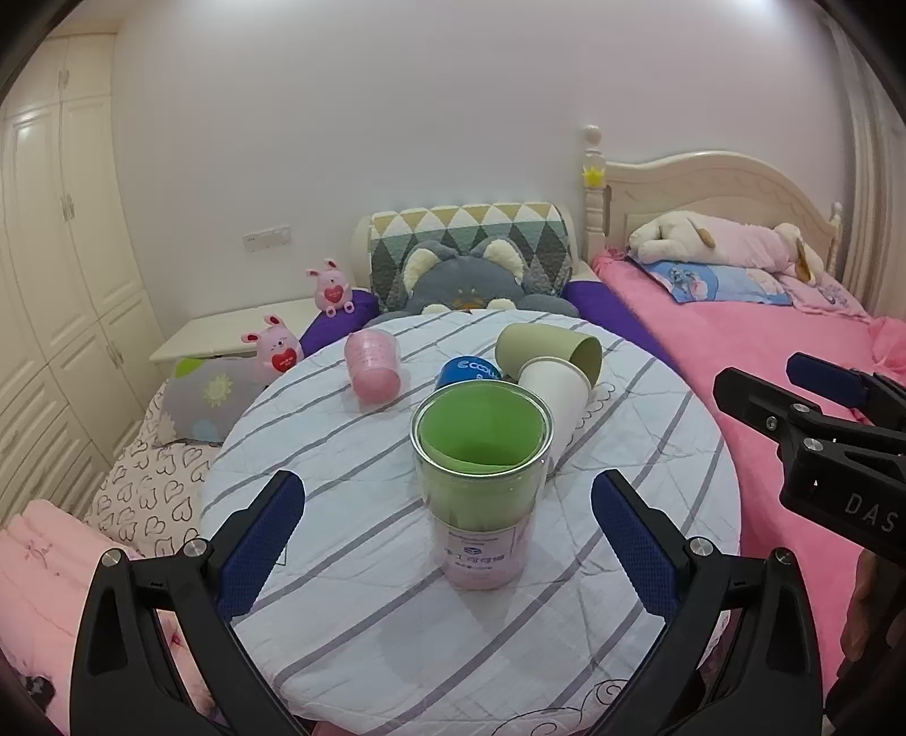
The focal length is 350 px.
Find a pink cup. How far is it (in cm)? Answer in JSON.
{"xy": [371, 366], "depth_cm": 36.4}
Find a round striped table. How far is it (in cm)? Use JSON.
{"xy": [363, 616], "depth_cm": 18.9}
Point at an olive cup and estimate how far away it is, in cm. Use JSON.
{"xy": [547, 348], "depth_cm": 33.0}
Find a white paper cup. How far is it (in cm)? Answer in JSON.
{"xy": [552, 391], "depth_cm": 28.2}
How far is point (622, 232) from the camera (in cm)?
113.0
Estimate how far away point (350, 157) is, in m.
1.073
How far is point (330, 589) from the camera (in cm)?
20.6
